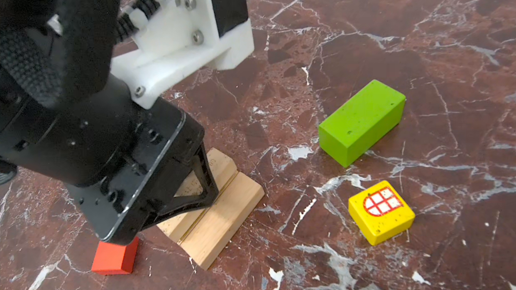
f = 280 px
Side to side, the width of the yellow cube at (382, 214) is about 0.03 m.
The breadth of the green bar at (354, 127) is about 0.04 m.
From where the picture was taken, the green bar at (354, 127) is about 0.21 m away.
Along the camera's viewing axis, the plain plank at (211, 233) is 0.22 m out.
